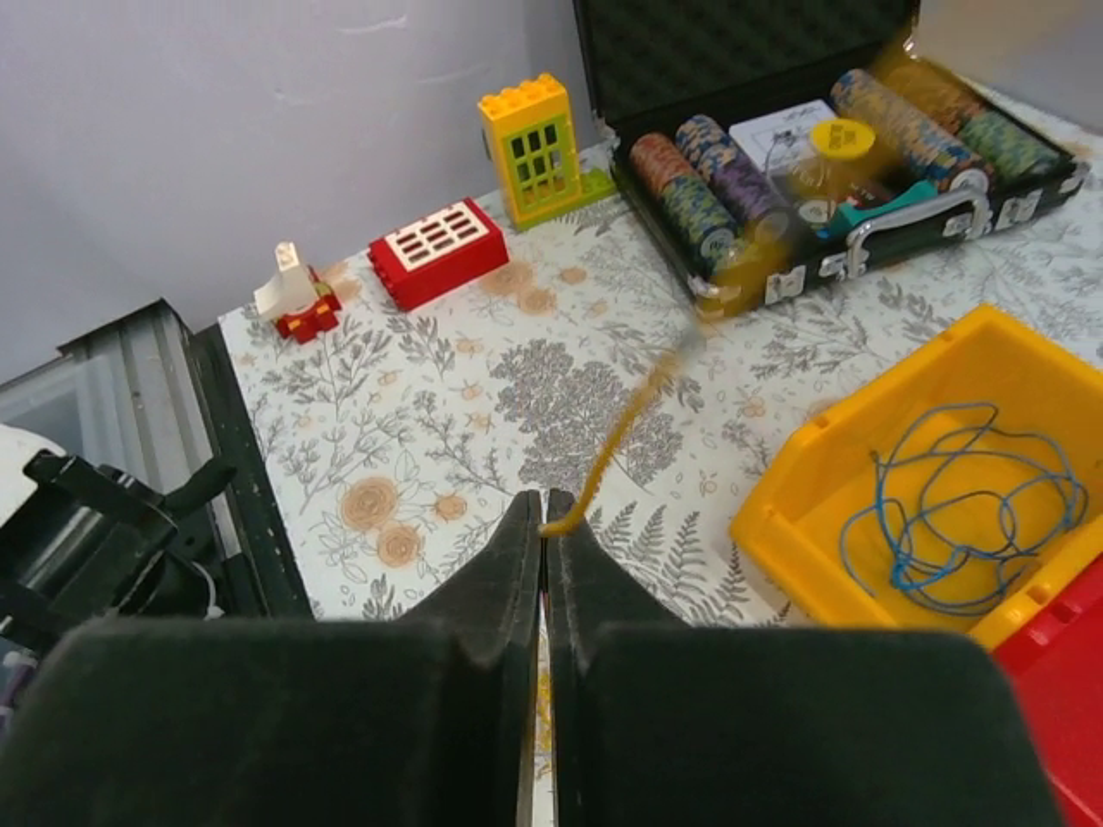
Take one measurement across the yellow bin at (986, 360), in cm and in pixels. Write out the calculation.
Actual size ~ 11.8 cm
Opposite edges: (855, 395), (1055, 594)
Size in pixels = sqrt((1055 - 855)**2 + (594 - 395)**2) = 282 px
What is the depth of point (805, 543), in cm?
33.3
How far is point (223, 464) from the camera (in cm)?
41.6
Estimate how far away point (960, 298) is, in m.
0.468
